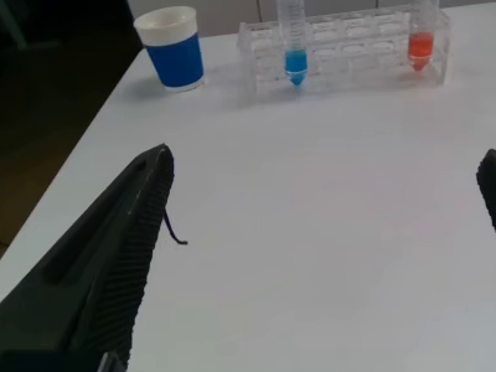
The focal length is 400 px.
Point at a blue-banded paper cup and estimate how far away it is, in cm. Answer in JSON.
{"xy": [166, 27], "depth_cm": 47.0}
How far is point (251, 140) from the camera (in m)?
0.429
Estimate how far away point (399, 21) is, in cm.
48.3
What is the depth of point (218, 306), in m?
0.284
